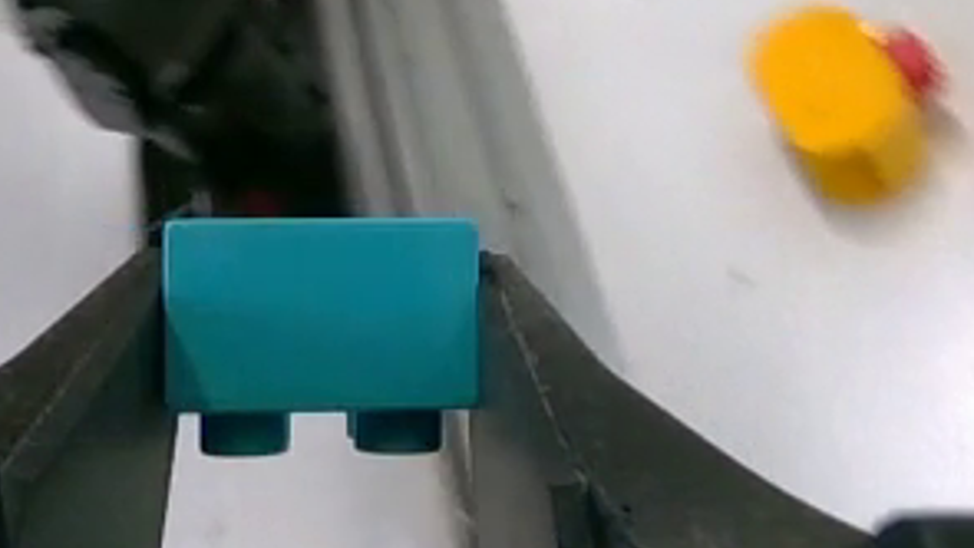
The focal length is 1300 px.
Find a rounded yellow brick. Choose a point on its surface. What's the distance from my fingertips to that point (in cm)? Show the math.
Where the fingertips would meet: at (324, 283), depth: about 14.9 cm
Rounded yellow brick: at (843, 107), depth: about 39.5 cm
Ahead = object depth - fingertip depth = 39.5 - 14.9 = 24.6 cm
Right of the fingertips: about 14.9 cm
Down from the fingertips: about -2.2 cm
Distance = sqrt(ahead^2 + right^2 + down^2) = sqrt(24.6^2 + 14.9^2 + (-2.2)^2) = 28.8 cm
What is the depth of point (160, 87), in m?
0.49
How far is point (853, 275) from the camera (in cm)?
39.5
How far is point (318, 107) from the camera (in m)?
0.57
